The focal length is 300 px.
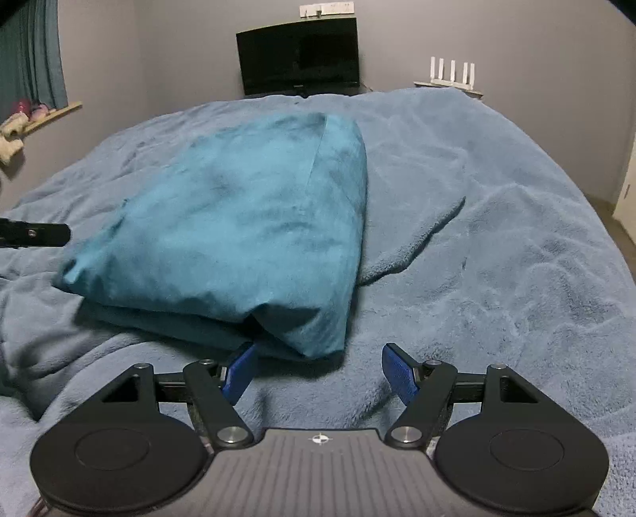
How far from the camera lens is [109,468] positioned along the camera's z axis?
3.6 cm

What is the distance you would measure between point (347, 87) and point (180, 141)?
1.432 m

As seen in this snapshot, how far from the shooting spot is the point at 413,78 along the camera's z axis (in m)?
1.571

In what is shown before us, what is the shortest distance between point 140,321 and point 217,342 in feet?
0.259

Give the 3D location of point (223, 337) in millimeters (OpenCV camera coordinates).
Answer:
(-70, 41, 196)

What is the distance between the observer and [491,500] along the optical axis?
0.110ft

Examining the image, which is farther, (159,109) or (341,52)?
(159,109)

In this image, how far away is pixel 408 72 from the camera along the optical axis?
155.6 centimetres

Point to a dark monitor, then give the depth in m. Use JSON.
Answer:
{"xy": [298, 56], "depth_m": 1.562}

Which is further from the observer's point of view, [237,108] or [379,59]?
[379,59]

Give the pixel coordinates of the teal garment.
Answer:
(239,231)

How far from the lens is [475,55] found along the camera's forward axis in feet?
4.387

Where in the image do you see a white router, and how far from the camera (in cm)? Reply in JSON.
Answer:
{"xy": [450, 74], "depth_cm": 147.9}

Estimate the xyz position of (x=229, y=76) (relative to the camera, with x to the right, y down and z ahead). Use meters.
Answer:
(-0.729, -1.556, 1.817)

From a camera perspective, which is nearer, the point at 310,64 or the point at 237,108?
the point at 237,108

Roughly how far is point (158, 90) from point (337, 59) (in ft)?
5.292

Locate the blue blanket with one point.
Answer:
[496,223]

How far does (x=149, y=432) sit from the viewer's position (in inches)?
2.00

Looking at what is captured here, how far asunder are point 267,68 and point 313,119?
5.941ft

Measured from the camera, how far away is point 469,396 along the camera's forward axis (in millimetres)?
84

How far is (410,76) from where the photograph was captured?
1569mm
